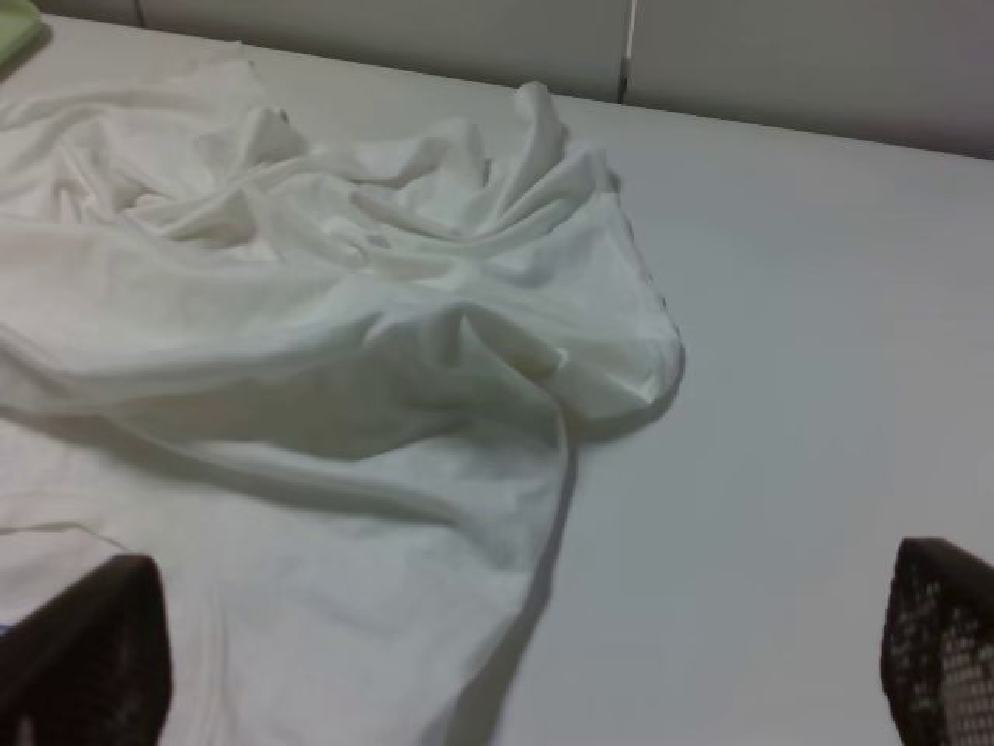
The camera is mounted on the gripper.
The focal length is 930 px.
How far do the fingertips need to slide left or right to match up with the white cloth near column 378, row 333?
=> Laterally, the white cloth lies away from the gripper tips by 5 cm left.
Along the viewing direction, how far away is the white cloth?
=> Looking through the camera, the white cloth is about 40 cm away.
